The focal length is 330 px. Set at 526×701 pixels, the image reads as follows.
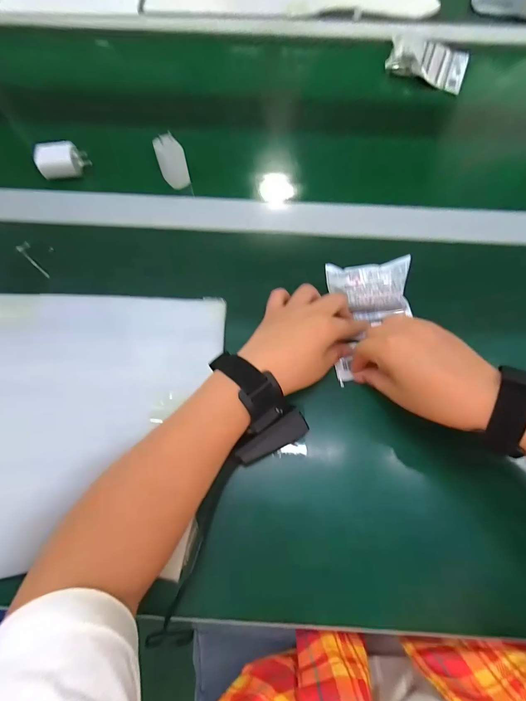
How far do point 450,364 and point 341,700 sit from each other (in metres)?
0.238

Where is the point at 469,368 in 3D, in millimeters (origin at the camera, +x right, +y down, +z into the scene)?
(155, 14, 247)

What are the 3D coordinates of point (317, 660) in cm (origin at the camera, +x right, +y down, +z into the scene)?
(4.2, 23.6, 25.0)

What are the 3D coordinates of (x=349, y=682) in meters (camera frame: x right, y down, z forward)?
(0.061, 0.231, 0.229)

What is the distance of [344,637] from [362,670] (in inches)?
1.30

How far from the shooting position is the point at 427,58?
1.821ft

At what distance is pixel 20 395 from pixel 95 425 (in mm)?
170

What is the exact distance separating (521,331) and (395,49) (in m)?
0.509

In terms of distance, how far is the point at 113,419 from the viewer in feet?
2.407

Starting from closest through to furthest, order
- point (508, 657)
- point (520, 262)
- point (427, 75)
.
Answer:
point (508, 657) → point (520, 262) → point (427, 75)

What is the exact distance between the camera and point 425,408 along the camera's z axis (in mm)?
263

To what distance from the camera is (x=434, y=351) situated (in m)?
0.254

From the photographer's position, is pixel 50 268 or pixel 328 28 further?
pixel 328 28

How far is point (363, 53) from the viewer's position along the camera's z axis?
22.73 inches

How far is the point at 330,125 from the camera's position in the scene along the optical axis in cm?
63.8

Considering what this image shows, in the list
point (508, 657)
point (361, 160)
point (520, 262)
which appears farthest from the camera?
point (361, 160)

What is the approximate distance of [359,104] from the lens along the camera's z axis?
1.998 ft

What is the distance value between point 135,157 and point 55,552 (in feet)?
1.993

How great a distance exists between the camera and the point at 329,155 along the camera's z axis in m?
0.657

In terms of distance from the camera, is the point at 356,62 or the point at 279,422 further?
the point at 356,62

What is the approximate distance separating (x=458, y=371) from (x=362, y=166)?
0.553m

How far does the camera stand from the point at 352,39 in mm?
578

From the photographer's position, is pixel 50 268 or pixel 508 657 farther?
pixel 50 268
